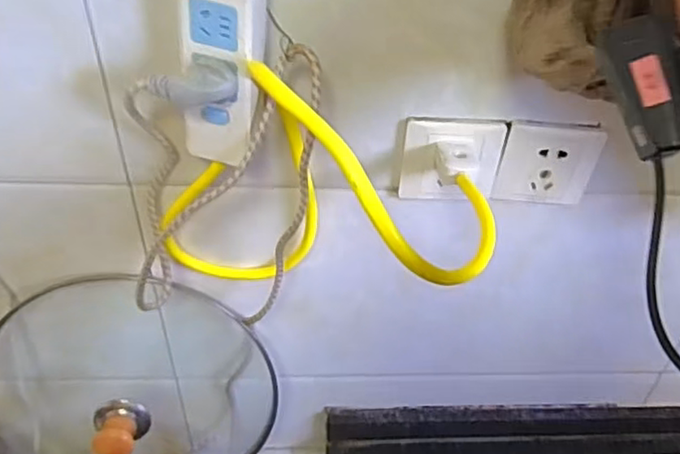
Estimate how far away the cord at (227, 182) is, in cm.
53.7
